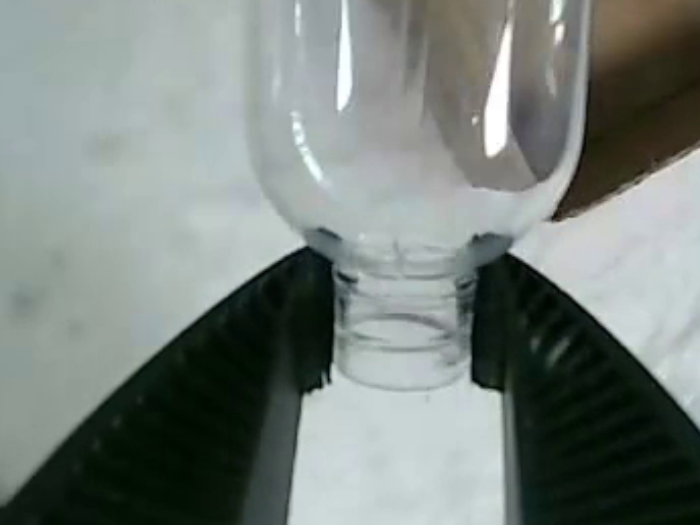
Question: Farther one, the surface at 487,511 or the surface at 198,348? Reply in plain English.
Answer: Comparing the surface at 487,511 with the surface at 198,348, the object at greater depth is the surface at 487,511.

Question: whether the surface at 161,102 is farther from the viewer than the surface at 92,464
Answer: Yes

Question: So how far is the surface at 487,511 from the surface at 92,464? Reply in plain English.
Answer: From the surface at 487,511 to the surface at 92,464 it is 23.7 centimeters.

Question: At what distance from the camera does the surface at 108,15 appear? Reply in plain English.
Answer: The camera sees the surface at 108,15 at a depth of 27.8 centimeters.

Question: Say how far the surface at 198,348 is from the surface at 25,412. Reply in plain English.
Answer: A straight line from the surface at 198,348 to the surface at 25,412 would be 17.7 centimeters long.

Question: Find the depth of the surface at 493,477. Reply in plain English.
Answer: From where the picture was taken, the surface at 493,477 is about 31.3 centimeters away.

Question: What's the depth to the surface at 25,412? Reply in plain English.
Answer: The z-distance from the camera to the surface at 25,412 is 27.4 centimeters.

